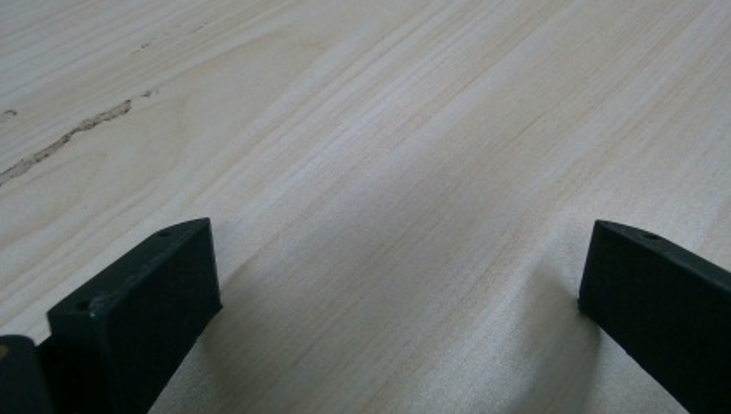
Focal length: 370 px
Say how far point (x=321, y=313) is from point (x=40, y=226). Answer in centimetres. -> 8.5 cm.
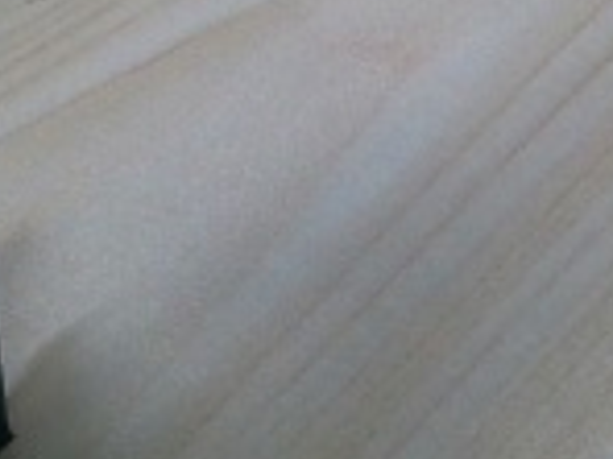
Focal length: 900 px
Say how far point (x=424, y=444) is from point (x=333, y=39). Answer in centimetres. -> 5.4 cm.
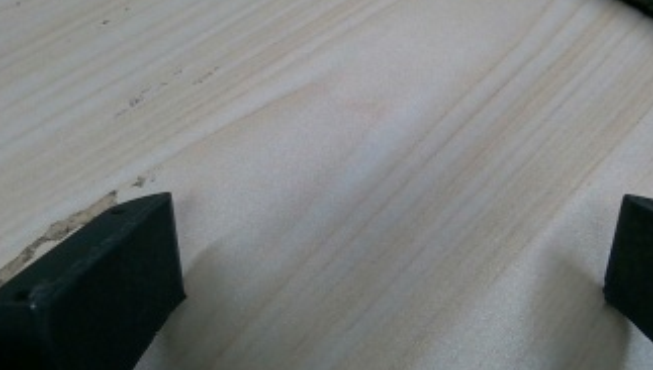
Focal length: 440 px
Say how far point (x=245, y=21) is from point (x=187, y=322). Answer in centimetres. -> 8.8 cm.
